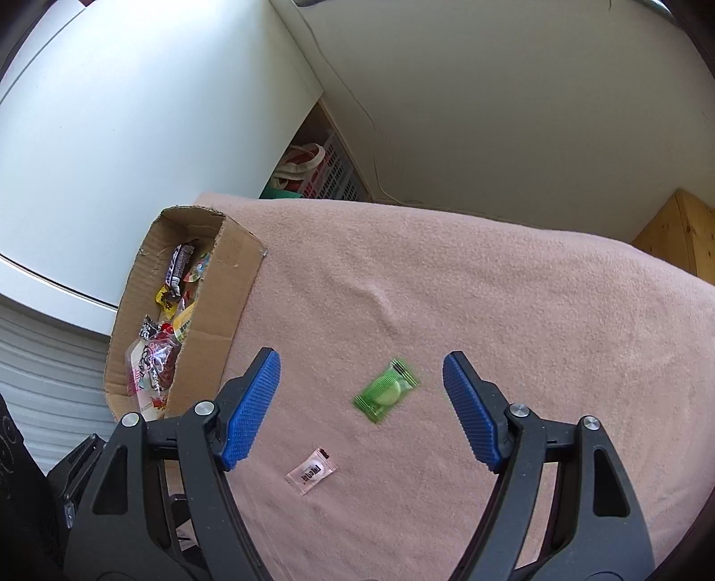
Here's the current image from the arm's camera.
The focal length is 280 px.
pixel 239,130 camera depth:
0.400 m
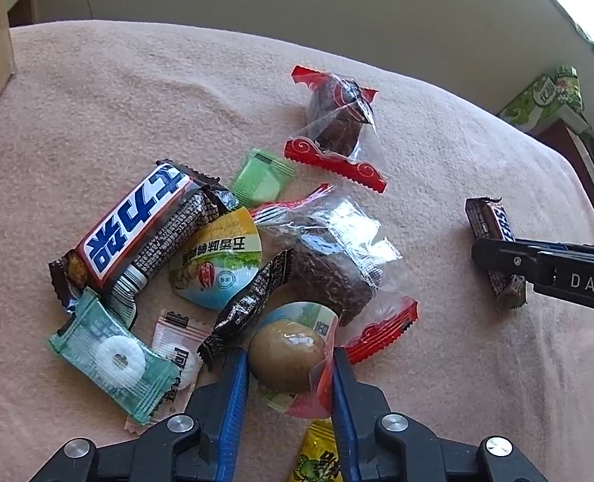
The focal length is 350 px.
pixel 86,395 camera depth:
0.100 m
